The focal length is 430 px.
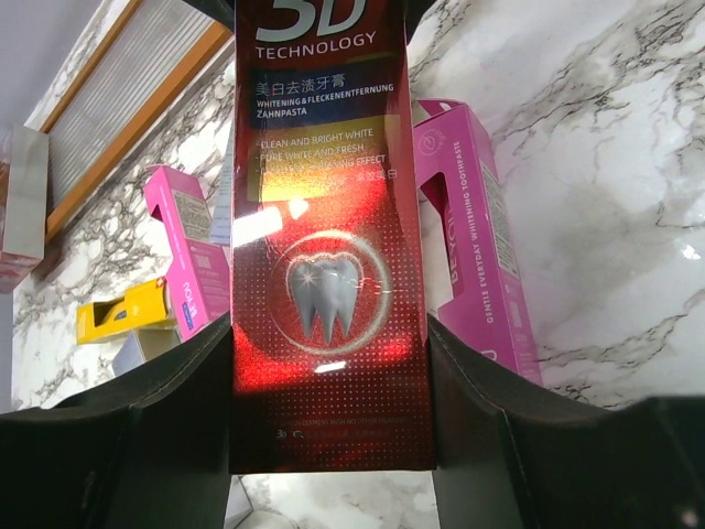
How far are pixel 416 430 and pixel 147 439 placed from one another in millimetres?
66

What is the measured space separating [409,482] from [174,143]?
14.85 inches

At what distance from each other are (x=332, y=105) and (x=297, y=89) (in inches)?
0.48

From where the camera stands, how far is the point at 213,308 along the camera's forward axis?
31.0cm

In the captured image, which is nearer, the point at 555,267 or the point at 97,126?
the point at 555,267

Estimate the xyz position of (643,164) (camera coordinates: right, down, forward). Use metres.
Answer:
(0.131, -0.047, 0.193)

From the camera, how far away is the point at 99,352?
0.46 m

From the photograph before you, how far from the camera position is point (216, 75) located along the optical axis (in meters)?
0.41

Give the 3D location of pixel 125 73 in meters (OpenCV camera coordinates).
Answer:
(-0.281, -0.239, 0.520)

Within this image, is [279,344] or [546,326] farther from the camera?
[546,326]

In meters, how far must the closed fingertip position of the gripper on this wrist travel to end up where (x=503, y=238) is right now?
0.10

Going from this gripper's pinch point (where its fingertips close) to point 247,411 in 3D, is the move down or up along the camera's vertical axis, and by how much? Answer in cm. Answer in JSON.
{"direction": "down", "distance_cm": 2.0}

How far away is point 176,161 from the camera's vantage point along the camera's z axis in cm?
42.5

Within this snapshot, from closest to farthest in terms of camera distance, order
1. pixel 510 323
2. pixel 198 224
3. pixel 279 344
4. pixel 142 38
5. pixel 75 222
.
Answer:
1. pixel 279 344
2. pixel 510 323
3. pixel 198 224
4. pixel 142 38
5. pixel 75 222

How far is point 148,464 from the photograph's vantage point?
76 mm

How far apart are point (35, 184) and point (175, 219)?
338mm

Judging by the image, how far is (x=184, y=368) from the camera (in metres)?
0.10

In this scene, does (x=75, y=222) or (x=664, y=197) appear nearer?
(x=664, y=197)

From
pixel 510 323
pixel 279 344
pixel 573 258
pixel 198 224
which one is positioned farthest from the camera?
pixel 198 224

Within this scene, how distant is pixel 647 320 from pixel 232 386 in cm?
17.2

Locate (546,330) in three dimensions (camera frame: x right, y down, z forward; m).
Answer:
(0.092, 0.029, 0.206)

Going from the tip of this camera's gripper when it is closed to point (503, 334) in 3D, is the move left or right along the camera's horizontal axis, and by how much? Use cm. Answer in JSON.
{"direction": "right", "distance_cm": 6.9}

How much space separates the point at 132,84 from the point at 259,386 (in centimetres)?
51.8

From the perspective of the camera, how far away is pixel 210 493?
10.8cm

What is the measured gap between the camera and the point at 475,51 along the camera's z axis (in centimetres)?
25.1

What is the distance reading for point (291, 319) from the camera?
4.74 inches

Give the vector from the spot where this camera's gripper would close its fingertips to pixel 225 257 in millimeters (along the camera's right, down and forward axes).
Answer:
(-100, -29, 204)
